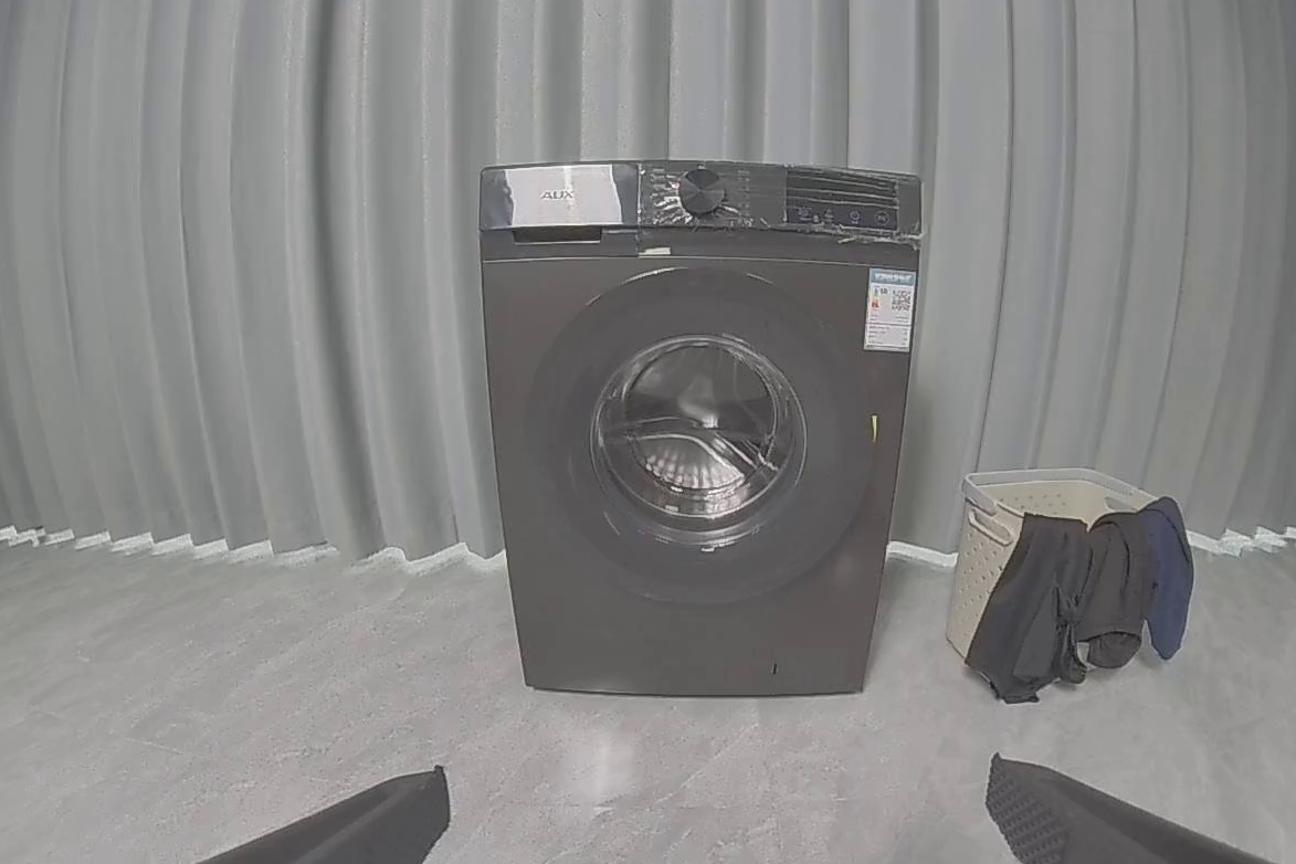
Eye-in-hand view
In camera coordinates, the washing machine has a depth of 29.2 inches.
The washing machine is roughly 23.3 inches across.
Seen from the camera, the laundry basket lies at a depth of 44.5 inches.
